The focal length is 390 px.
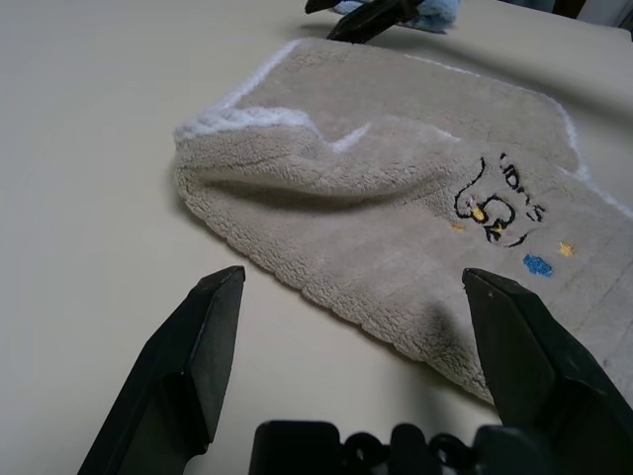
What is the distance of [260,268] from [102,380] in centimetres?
7.0

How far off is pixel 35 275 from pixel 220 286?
0.094m

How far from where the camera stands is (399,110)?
0.284 m

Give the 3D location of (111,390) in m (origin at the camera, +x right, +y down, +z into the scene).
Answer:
(-0.066, 0.046, 0.123)

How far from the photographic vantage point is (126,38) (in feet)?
1.041

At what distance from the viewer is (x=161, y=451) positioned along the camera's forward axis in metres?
0.075

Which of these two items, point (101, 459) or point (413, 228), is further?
point (413, 228)

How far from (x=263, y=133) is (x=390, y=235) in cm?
7.5

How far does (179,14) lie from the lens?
14.75 inches

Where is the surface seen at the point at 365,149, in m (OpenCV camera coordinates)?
(0.024, -0.048, 0.196)

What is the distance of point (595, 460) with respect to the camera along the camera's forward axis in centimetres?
6.8

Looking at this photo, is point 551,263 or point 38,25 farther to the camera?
point 38,25

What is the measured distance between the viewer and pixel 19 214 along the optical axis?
169 millimetres

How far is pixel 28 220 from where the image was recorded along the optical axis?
16.7 centimetres

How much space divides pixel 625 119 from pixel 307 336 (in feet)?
1.230

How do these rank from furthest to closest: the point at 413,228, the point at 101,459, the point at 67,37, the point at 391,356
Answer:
the point at 67,37 → the point at 413,228 → the point at 391,356 → the point at 101,459

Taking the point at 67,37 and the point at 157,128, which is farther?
the point at 67,37

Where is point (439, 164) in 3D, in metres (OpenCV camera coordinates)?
(0.060, -0.039, 0.192)

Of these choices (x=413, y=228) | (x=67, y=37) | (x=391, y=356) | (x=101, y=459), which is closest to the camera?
(x=101, y=459)

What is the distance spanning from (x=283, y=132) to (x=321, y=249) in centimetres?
5.3

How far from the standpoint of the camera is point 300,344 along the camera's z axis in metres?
0.144

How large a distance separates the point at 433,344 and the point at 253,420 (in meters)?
0.069

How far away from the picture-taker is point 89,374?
0.126m
